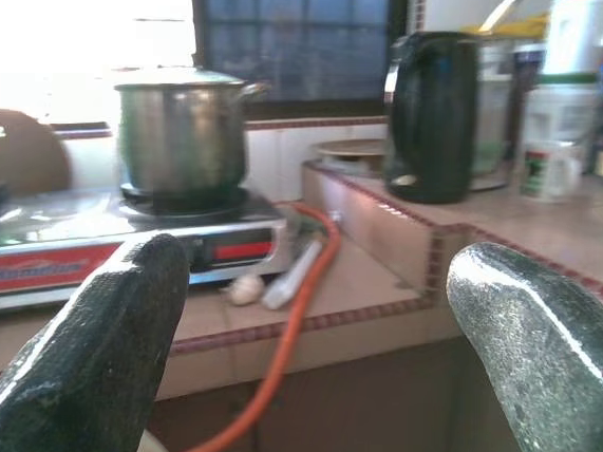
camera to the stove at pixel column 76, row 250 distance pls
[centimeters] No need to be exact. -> 55 centimetres.
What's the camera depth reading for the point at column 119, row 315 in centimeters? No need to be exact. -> 7 centimetres.
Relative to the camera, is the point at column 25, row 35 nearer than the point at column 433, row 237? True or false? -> False.
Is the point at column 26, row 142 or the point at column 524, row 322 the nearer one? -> The point at column 524, row 322.
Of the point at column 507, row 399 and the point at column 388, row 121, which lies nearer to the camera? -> The point at column 507, row 399.
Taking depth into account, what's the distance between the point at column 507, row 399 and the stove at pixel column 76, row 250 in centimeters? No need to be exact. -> 57 centimetres.
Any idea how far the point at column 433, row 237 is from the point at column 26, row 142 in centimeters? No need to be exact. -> 78 centimetres.
